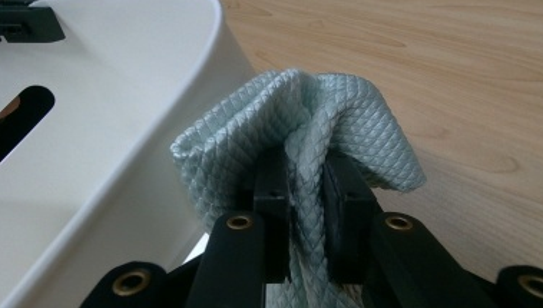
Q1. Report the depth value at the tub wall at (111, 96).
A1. 11.1 inches

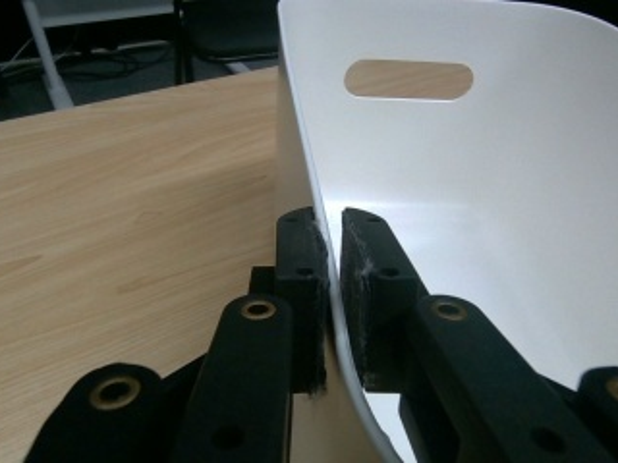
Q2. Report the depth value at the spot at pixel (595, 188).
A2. 9.6 inches

